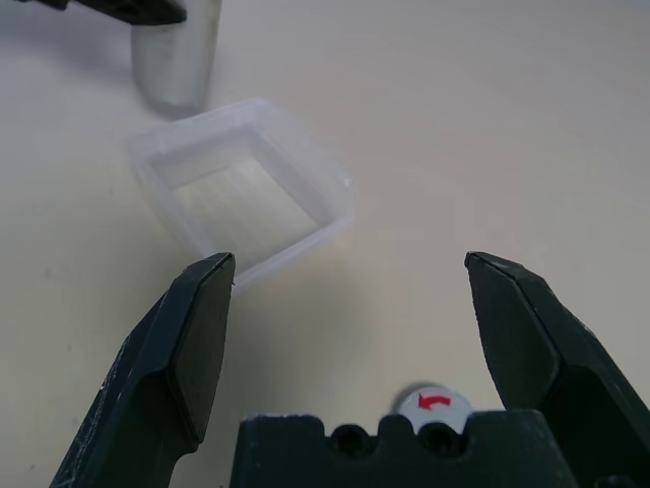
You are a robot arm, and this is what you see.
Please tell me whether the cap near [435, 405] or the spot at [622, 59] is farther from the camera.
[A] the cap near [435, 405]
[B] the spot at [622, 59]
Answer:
B
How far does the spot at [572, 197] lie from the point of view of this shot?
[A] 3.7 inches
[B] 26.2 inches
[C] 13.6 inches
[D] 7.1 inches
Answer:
C
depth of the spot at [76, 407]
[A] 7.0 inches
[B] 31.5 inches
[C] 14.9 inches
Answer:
A
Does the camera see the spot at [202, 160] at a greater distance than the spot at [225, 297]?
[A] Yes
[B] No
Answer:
A
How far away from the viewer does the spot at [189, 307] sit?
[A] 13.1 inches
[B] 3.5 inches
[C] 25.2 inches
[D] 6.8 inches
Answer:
B
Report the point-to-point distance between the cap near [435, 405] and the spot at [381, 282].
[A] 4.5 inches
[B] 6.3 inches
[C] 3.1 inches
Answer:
C
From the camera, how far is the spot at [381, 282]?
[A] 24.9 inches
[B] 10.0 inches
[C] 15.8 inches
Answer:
B
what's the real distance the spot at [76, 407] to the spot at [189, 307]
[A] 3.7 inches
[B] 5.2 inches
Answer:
B
